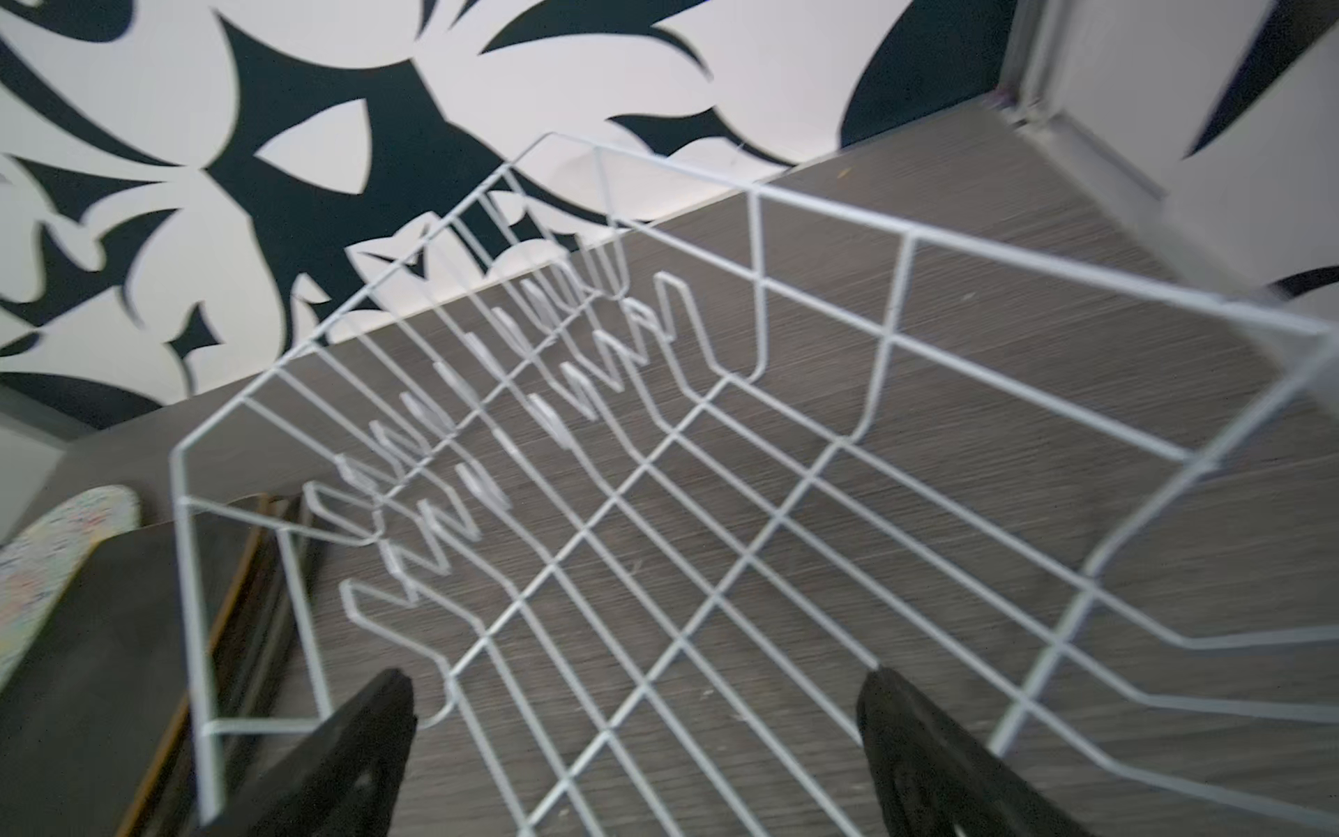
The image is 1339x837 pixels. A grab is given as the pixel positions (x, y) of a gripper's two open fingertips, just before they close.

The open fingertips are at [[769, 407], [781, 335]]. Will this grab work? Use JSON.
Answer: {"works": false, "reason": "misses"}

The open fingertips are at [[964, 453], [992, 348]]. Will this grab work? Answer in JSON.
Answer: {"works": false, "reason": "misses"}

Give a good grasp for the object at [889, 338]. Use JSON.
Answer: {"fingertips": [[916, 403], [928, 335]]}

